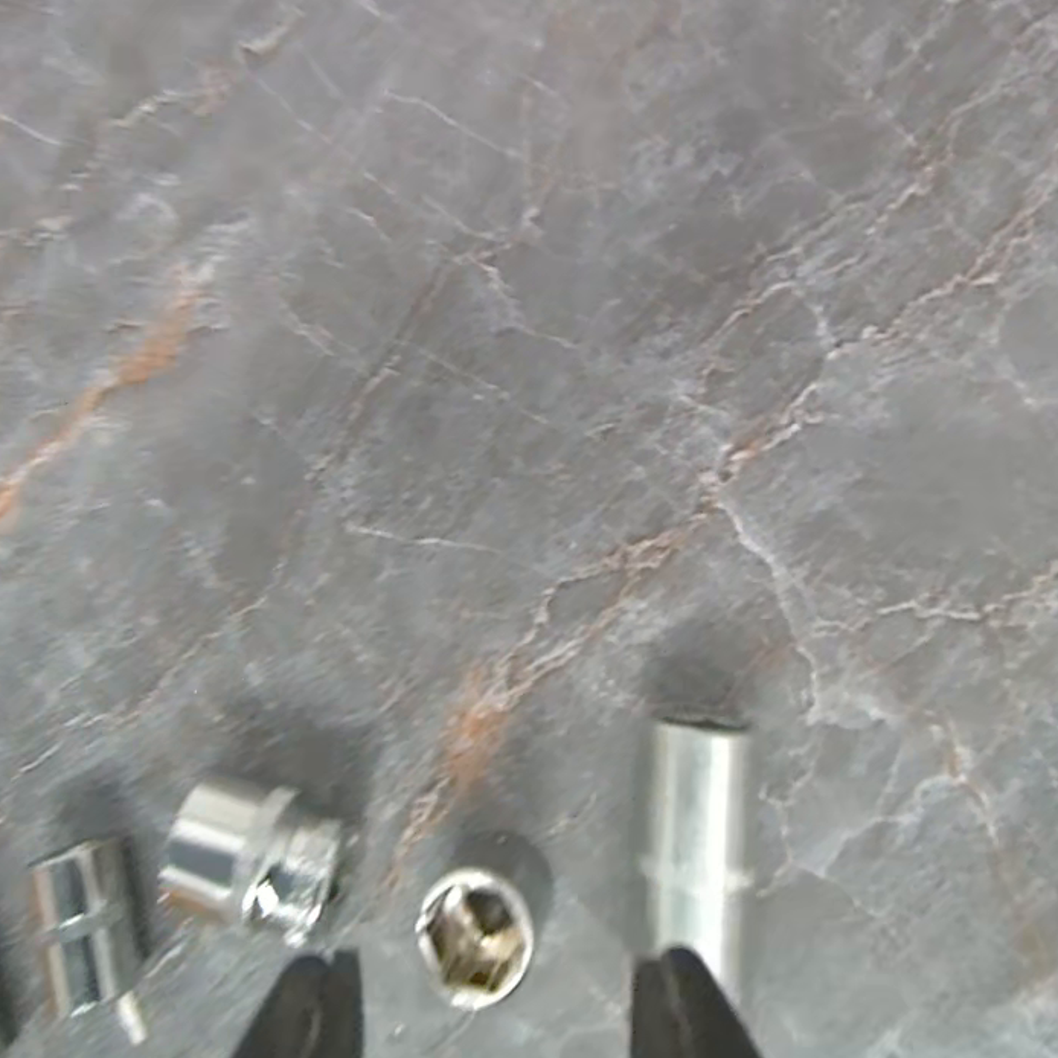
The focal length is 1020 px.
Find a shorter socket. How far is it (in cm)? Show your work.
Pixel: (253, 852)
Opposite edges: (170, 830), (338, 880)
Apparent size = sqrt((338 - 170)^2 + (880 - 830)^2) = 175 px
Actual size ≈ 3.1 cm
Distance from the camera = focal length * actual size / apparent size = 1020 * 3.1 / 175 = 18.1 cm
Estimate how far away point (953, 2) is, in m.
0.195
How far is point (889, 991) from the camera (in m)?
0.175
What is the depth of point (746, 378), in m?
0.193
